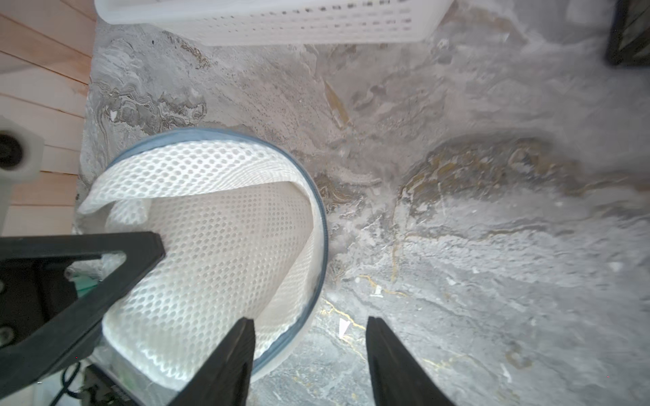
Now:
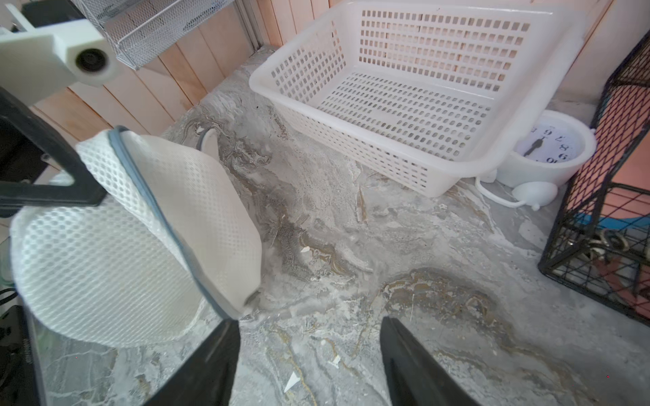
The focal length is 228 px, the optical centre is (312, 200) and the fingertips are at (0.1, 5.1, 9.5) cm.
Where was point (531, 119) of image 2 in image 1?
out of view
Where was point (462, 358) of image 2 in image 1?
[519, 227]
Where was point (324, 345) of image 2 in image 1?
[360, 282]
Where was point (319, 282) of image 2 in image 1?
[327, 222]
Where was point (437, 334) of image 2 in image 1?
[481, 215]
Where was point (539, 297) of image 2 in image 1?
[612, 104]
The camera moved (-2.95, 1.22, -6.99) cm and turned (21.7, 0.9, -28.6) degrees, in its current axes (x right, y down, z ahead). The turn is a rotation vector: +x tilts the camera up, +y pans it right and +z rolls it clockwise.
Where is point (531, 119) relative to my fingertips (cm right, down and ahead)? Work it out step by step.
Same point in image 1: out of view, so can't triangulate
Depth ≈ 19.8 cm
Right of the camera ≈ 19.2 cm
Down from the camera ≈ -6.5 cm
Offset = (right, down, depth) - fingertips = (19.2, -6.5, 19.8) - (0.1, 5.1, 9.5) = (19.1, -11.6, 10.3) cm
If I closed now, would that point be between the fingertips? no
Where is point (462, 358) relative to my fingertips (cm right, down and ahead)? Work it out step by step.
Same point in image 1: (519, 227)
Lens distortion: small, but non-square pixels can throw off triangulation
Depth ≈ 20.9 cm
Right of the camera ≈ 13.9 cm
Down from the camera ≈ 13.6 cm
Offset = (right, down, depth) - fingertips = (13.9, 13.6, 20.9) - (0.1, 5.1, 9.5) = (13.8, 8.5, 11.4) cm
If I closed now, would that point be between the fingertips? no
